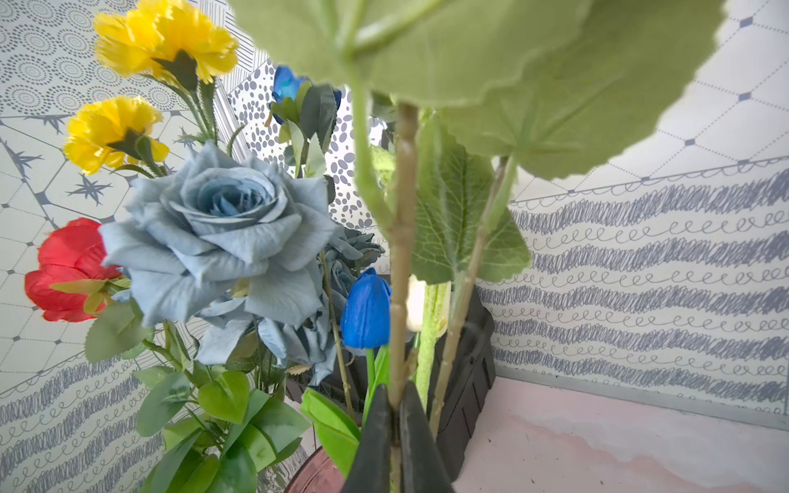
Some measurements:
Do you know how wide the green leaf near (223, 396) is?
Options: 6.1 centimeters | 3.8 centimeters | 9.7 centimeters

3.8 centimeters

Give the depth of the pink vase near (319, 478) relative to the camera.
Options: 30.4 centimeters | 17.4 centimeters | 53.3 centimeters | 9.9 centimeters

17.4 centimeters

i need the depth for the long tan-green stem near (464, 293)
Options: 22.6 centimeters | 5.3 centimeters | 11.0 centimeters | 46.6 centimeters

11.0 centimeters

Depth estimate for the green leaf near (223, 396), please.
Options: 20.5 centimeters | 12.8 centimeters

20.5 centimeters

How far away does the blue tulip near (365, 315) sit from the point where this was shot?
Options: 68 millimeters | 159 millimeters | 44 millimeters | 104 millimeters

159 millimeters

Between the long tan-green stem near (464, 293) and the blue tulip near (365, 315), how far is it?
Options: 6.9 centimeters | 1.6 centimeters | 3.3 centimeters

6.9 centimeters

